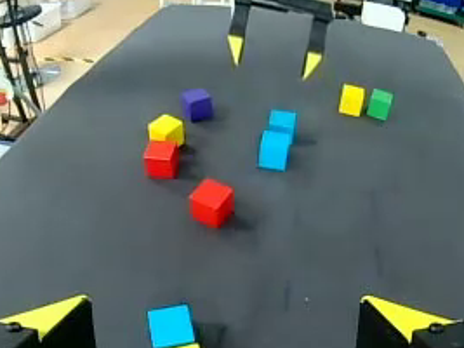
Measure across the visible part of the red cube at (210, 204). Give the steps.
Physical span ≈ 4.1 cm
Edges: (202, 222), (221, 183)
Span in pixels = √((221 − 202)² + (222 − 183)²) = 43 px
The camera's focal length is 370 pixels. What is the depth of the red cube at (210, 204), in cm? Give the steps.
Depth = focal length × physical span ÷ span in pixels = 370 × 4.1 ÷ 43 = 35.3 cm
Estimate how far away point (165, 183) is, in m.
0.39
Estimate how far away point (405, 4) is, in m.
3.23
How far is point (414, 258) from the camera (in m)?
0.32
